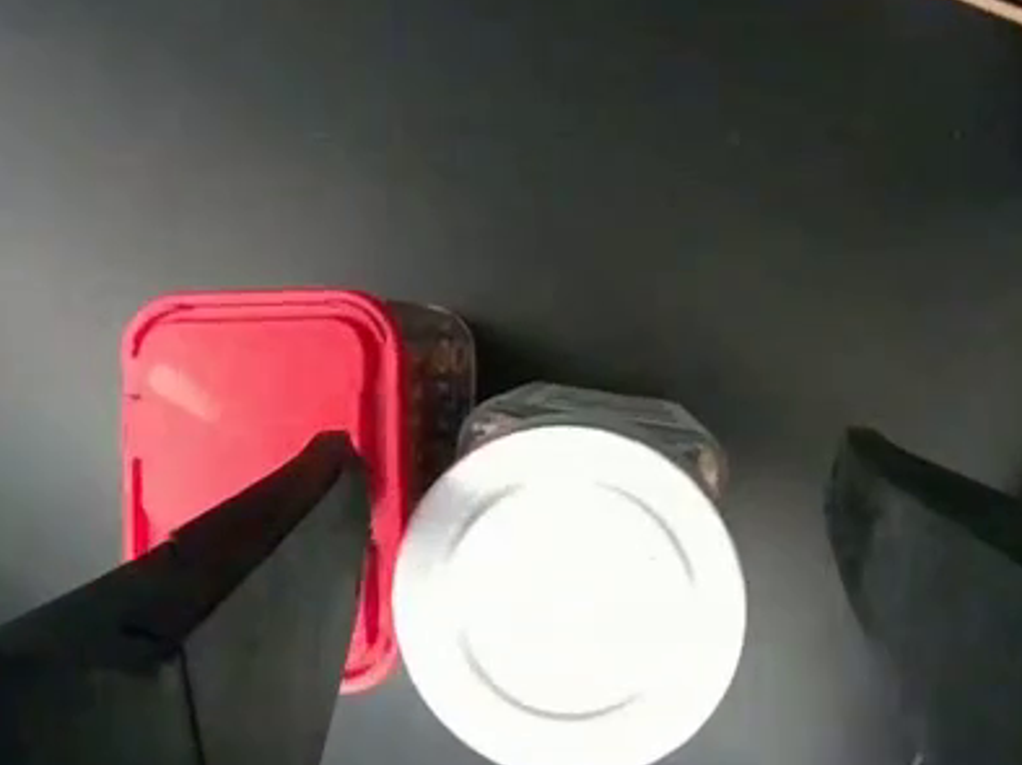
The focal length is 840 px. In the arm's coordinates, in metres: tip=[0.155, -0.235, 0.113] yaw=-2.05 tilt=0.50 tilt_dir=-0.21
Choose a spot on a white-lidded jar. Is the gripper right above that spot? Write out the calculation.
White-lidded jar: pixel (571, 595)
Where the gripper would land: (596, 475)
Offset right in the image ~ -0.003 m
Offset up in the image ~ -0.014 m
Image right, in the arm's axes = (cos(yaw), sin(yaw)) = (cos(-2.05), sin(-2.05)) = (-0.461, -0.887)
Image up, in the arm's axes = (-sin(yaw), cos(yaw)) = (0.887, -0.461)
Move = offset right * image right + offset up * image up = -0.003 * (-0.461, -0.887) + (-0.014) * (0.887, -0.461) = (-0.011, 0.009) m
Target = tip + move = (0.155, -0.235) + (-0.011, 0.009) = (0.144, -0.226) m
Length of the move = sqrt((-0.011)**2 + 0.009**2) = 0.014 m
Lined up (within 0.02 m)? 0.014 < 0.02, so yes
